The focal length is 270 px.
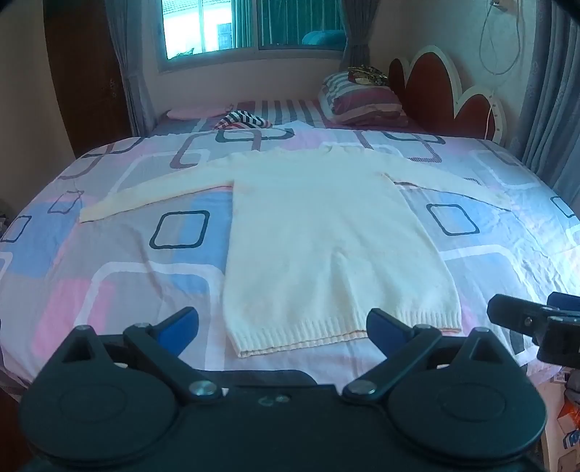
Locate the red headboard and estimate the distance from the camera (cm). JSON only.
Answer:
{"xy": [442, 91], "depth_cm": 121.8}

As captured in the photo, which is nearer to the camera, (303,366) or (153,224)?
(303,366)

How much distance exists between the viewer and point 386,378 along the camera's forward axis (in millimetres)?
64

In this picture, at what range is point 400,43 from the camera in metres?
1.630

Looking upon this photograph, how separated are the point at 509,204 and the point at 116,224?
0.977 metres

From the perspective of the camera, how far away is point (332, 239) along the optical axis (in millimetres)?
458

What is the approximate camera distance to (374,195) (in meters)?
0.555

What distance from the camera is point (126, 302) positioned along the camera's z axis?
360 mm

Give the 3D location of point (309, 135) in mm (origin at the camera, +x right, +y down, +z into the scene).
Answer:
(80, -353, 801)

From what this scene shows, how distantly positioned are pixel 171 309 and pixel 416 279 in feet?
1.225

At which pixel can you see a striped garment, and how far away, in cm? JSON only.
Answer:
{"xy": [243, 120], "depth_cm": 123.8}

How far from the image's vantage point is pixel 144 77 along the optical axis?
178.2 cm

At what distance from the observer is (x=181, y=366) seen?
0.069m

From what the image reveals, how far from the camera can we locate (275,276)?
1.312ft

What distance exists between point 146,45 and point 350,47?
1726 millimetres

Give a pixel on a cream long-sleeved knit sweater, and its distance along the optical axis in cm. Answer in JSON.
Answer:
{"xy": [319, 232], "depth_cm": 47.1}

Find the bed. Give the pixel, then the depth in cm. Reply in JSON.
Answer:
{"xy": [127, 261], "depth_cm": 41.9}

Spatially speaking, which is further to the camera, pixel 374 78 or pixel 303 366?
pixel 374 78

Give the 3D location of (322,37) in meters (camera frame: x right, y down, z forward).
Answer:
(0.347, -1.912, 1.902)

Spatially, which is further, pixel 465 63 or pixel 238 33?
pixel 238 33

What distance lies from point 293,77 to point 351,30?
0.657 m
